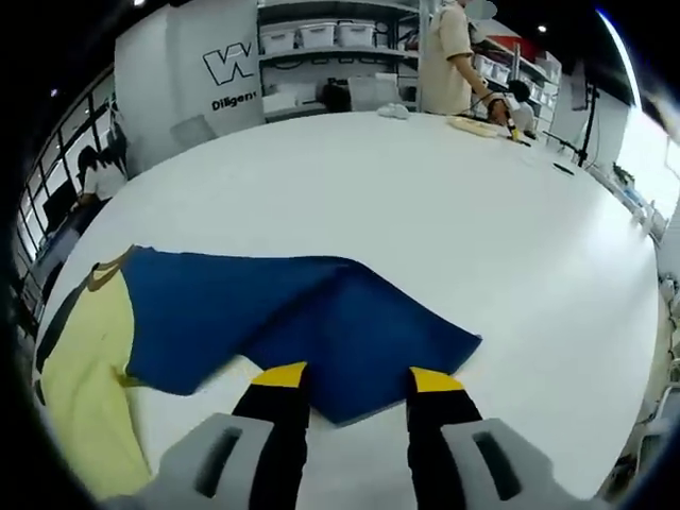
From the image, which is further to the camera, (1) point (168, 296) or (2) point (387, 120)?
(2) point (387, 120)

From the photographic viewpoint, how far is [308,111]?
1548 millimetres

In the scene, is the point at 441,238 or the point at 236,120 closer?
the point at 441,238

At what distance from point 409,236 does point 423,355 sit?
11.8cm

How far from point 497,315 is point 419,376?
9.5 centimetres

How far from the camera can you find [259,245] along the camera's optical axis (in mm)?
204

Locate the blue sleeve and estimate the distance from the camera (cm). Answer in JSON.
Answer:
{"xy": [319, 319], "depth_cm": 14.3}

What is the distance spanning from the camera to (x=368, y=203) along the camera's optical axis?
0.25m

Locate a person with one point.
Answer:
[446,58]

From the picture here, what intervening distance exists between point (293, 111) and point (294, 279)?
1913 mm

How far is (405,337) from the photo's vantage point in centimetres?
13.4

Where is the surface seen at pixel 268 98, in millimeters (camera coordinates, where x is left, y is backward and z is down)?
(692, -1357, -1383)

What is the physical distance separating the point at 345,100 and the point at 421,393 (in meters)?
2.10

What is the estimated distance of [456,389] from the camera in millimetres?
80

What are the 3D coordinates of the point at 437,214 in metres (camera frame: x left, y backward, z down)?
(-0.095, -0.235, -0.059)

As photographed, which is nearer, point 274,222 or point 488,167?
point 274,222

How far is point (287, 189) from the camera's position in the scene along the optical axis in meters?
0.28

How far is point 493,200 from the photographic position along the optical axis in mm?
265

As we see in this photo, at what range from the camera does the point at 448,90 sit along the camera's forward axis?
79.8cm
